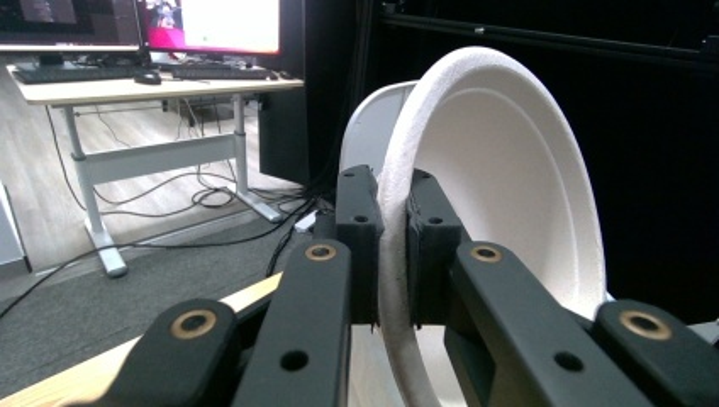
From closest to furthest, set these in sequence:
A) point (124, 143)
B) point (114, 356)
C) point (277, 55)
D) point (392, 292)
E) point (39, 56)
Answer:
point (392, 292), point (114, 356), point (39, 56), point (277, 55), point (124, 143)

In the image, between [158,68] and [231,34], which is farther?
[231,34]

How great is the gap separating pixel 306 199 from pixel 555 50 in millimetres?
1514

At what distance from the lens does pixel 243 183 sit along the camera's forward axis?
2.120 m

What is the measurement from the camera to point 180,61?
1.657 m

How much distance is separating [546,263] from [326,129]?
1676 mm

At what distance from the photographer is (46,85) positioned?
1258 millimetres

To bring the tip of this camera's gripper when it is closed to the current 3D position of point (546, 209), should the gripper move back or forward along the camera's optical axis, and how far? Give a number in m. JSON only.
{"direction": "forward", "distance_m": 0.090}

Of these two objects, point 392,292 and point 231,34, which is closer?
point 392,292

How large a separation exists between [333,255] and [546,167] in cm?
16.6

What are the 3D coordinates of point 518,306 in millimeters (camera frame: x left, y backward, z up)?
(-27, -63, -18)

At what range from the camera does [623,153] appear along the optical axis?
97.8 centimetres

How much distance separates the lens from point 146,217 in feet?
6.120

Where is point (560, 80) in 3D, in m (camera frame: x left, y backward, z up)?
(-0.575, -1.033, 0.346)

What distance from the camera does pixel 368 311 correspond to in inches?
3.47

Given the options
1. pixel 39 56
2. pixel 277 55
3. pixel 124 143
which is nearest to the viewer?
pixel 39 56

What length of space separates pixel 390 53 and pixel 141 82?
0.959m

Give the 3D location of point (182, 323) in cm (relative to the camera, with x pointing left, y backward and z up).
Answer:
(2.9, -6.0, -2.0)

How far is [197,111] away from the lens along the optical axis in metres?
3.025

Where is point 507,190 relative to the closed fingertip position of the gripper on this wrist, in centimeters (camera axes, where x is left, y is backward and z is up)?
(-7.2, -8.9, 1.3)

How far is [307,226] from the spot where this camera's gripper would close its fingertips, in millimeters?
1829

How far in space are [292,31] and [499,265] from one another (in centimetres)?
182.9

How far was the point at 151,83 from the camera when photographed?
1356 millimetres

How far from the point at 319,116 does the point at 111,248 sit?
108.6cm

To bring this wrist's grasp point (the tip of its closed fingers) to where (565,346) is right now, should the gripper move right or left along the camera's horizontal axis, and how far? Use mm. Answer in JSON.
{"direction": "right", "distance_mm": 20}

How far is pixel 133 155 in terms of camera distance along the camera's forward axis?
5.487 feet

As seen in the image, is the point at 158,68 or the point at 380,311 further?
the point at 158,68
